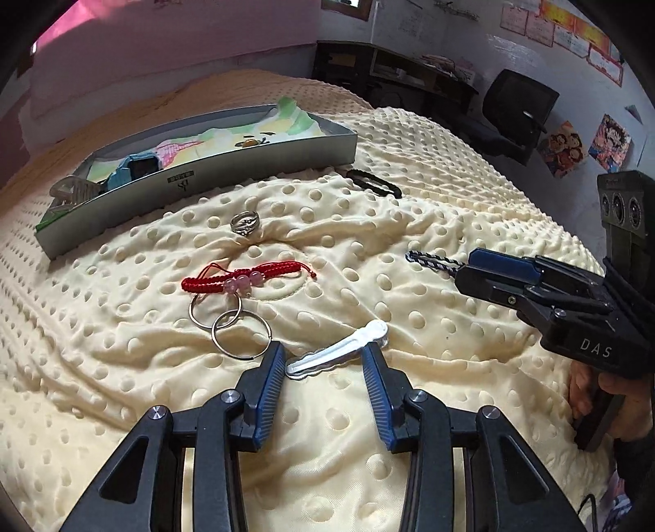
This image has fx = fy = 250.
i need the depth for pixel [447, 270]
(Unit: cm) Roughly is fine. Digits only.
16
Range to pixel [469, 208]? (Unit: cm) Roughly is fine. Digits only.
23
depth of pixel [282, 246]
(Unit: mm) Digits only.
157
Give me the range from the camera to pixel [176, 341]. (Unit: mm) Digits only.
103
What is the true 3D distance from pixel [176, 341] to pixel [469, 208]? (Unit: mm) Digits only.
282
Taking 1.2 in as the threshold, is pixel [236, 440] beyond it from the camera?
yes
